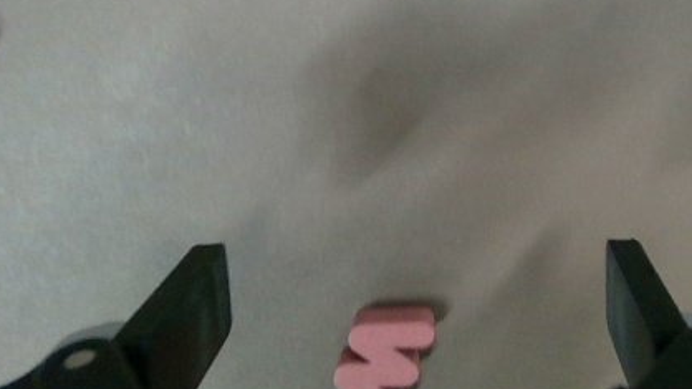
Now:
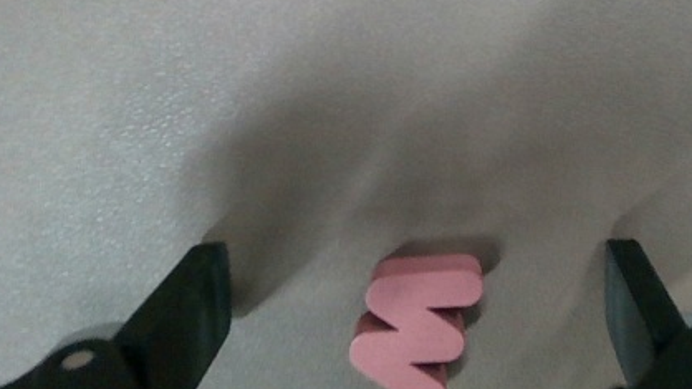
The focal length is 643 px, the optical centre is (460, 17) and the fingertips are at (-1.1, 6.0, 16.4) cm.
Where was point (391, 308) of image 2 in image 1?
[366, 346]
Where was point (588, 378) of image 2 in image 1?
out of view
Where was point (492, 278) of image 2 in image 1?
[442, 327]
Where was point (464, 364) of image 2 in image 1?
out of view
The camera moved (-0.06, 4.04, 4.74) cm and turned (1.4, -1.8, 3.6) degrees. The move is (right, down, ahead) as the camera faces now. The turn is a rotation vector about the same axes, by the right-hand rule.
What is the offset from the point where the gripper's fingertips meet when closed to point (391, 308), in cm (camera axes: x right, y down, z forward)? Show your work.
Same point in image 1: (366, 346)
Lens distortion: small
Corrected for the turn = (366, 346) rotated by (-1.4, 1.8, -3.6) degrees = (407, 370)
Parallax in y = 370 − 308 = 62 px
Pixels from centre = 370 − 17 = 353 px
Depth = (focal length × move down − pixels from centre × move ahead) ÷ parallax = (643 × 4.04 − 353 × 4.74) ÷ 62 = (2597.72 − 1673.22) ÷ 62 = 924.5 ÷ 62 = 14.9 cm
Right of the camera = (x − centre x) × depth ÷ focal length = (391 − 460) × 14.9 ÷ 643 = -1.6 cm
Down from the camera = (y − centre y) × depth ÷ focal length = (308 − 17) × 14.9 ÷ 643 = 6.7 cm
From the fingertips = (right, down, depth) − fingertips = (-1.6, 6.7, 14.9) − (-1.1, 6.0, 16.4) = (-0.5, 0.7, -1.5) cm
Between the fingers? yes
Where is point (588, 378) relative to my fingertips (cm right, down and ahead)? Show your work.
Same point in image 1: out of view, so can't triangulate
Estimated depth ≈ 15.1 cm
Right of the camera = (x − centre x) × depth ÷ focal length = (588 − 460) × 15.1 ÷ 643 = 3.0 cm
Down from the camera = (y − centre y) × depth ÷ focal length = (378 − 17) × 15.1 ÷ 643 = 8.5 cm
From the fingertips = (right, down, depth) − fingertips = (3.0, 8.5, 15.1) − (-1.1, 6.0, 16.4) = (4.1, 2.5, -1.3) cm
Between the fingers? no
